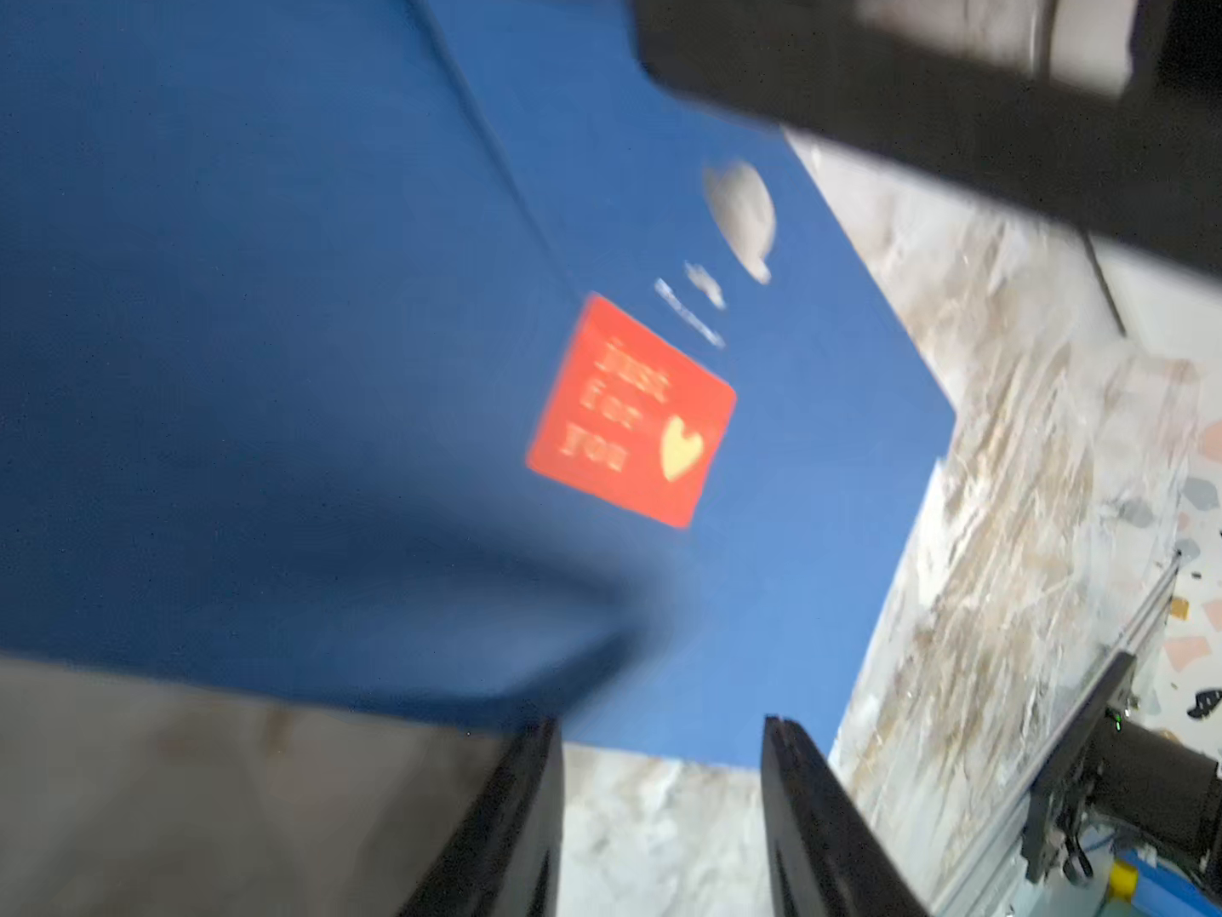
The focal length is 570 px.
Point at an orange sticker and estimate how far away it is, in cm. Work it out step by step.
Position in the image: (637, 415)
Opposite edges: (604, 499), (665, 342)
Span in the image = sqrt((665 - 604)^2 + (499 - 342)^2) = 168 px
Physical span ≈ 2.7 cm
Distance = focal length * physical span / span in the image = 570 * 2.7 / 168 = 9.2 cm
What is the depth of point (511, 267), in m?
0.077
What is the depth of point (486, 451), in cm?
8.0
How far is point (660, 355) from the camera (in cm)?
9.8
